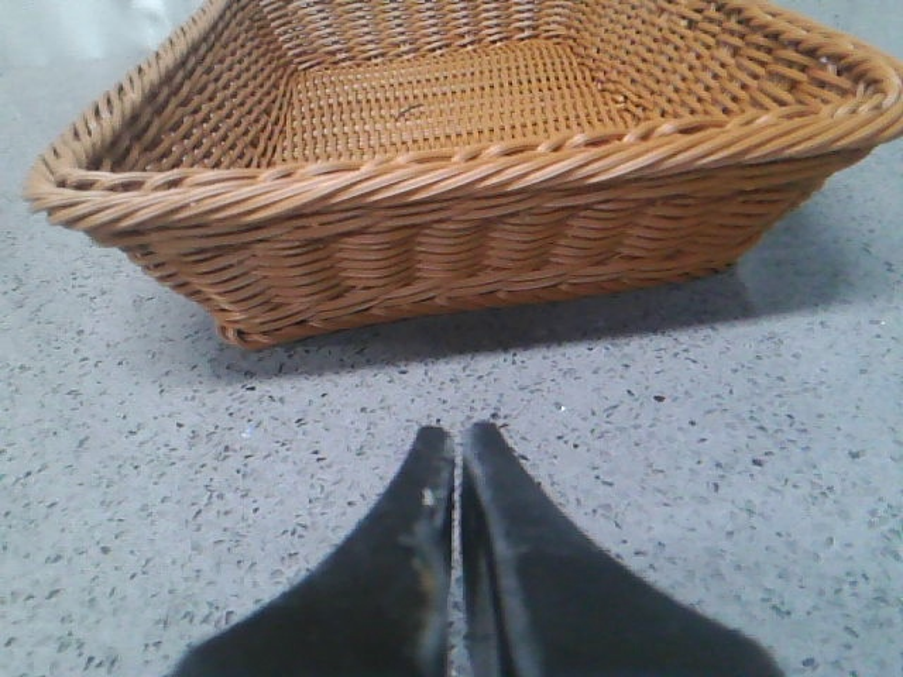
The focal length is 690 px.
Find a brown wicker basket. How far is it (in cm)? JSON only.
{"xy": [466, 213], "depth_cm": 17.7}
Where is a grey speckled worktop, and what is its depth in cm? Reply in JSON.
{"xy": [735, 467], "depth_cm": 17.2}
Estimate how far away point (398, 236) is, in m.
0.182
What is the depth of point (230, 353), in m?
0.228
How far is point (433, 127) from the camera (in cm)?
34.5
